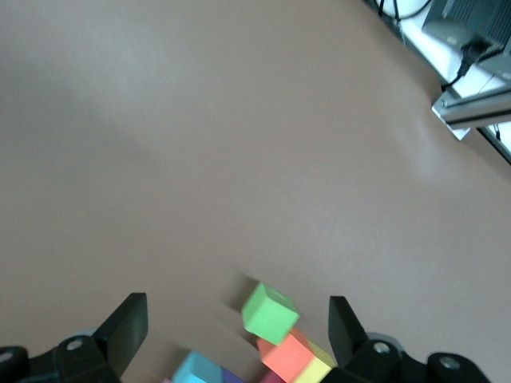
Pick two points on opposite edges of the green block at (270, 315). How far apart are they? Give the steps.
Real size ~ 8.2 cm
Opposite edges: (247, 301), (290, 328)
Size in the image = sqrt((290 - 247)**2 + (328 - 301)**2) = 51 px
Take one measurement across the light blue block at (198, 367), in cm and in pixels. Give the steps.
Real size ~ 6.8 cm
Opposite edges: (179, 367), (220, 367)
Size in the image = 220 - 179 = 41 px
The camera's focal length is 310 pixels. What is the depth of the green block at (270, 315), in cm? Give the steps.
Distance from the camera = focal length * real size / size in the image = 310 * 8.2 / 51 = 49.8 cm
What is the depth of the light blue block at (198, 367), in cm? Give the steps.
Distance from the camera = focal length * real size / size in the image = 310 * 6.8 / 41 = 51.4 cm
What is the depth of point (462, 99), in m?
0.50
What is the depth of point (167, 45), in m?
0.47
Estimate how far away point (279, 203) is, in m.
0.51
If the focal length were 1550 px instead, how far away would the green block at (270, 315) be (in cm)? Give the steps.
Distance from the camera = focal length * real size / size in the image = 1550 * 8.2 / 51 = 249.2 cm
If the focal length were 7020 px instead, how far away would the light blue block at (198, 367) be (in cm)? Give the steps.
Distance from the camera = focal length * real size / size in the image = 7020 * 6.8 / 41 = 1164.3 cm
